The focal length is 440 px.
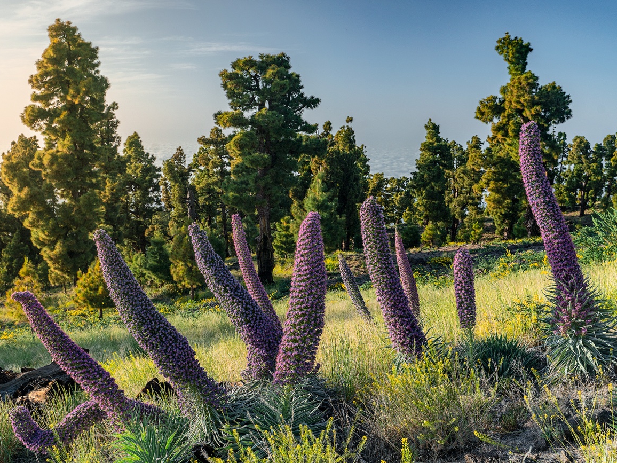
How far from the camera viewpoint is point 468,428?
289 centimetres

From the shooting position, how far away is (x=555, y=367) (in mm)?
3429

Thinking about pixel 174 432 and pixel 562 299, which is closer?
pixel 174 432

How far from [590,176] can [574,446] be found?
50.9m

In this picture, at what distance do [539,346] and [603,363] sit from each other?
63 centimetres

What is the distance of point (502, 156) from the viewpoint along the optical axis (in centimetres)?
3202

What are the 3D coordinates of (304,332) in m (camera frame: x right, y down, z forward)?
(-0.03, 0.64, 2.81)

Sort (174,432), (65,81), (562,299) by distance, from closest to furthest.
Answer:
(174,432) < (562,299) < (65,81)

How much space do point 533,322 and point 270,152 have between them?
63.2 feet

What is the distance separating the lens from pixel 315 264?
8.94 feet

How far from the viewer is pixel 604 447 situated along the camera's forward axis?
7.57ft

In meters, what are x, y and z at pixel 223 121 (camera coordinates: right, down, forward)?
(-4.08, -5.26, 21.08)

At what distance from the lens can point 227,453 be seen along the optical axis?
9.25 feet

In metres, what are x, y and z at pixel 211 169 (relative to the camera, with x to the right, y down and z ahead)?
(-7.76, -4.95, 35.23)

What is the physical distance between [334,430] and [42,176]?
1235 inches

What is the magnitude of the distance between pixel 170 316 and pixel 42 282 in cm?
2376

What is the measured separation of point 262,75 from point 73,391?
1977cm

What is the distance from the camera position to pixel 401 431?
2945mm

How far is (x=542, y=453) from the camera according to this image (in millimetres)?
2671

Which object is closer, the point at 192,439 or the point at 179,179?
the point at 192,439

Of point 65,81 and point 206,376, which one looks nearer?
point 206,376

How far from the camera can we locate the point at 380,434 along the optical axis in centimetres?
293

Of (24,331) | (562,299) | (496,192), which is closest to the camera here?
(562,299)
